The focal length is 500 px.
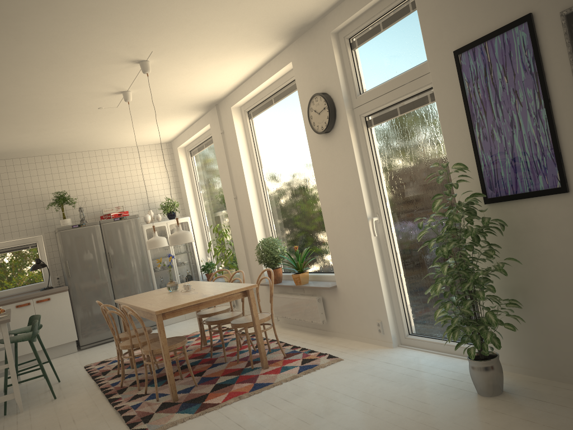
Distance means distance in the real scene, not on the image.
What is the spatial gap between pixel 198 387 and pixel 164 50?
9.51 ft

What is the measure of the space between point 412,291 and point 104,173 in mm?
5584

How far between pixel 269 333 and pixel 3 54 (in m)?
3.79

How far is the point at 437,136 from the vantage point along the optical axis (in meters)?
3.58

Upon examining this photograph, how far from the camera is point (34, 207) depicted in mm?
7331

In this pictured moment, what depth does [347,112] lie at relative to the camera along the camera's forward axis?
4255 millimetres

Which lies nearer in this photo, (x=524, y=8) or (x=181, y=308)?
(x=524, y=8)

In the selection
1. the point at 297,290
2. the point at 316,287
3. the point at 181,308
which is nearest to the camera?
the point at 181,308

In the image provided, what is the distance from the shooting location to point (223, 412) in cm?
354

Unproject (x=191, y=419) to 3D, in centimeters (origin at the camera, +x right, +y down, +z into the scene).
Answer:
(-68, 147, 353)

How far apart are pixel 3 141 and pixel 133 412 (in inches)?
162

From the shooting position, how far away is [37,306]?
22.0ft

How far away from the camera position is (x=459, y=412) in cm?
280

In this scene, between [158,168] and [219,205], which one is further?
[158,168]

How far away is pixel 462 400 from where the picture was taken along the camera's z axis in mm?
2950

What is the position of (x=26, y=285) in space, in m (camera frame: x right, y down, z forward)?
(-3.84, 1.10, 7.31)

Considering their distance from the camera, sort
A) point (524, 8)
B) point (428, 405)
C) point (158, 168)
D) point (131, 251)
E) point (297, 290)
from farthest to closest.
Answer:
point (158, 168), point (131, 251), point (297, 290), point (428, 405), point (524, 8)

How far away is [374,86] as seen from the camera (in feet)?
13.3

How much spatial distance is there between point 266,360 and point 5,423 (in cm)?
234

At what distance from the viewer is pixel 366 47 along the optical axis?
13.3 ft

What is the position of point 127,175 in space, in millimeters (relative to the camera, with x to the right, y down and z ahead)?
(-2572, -578, 8016)

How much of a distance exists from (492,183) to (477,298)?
0.72m

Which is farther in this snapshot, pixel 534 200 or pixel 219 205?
pixel 219 205
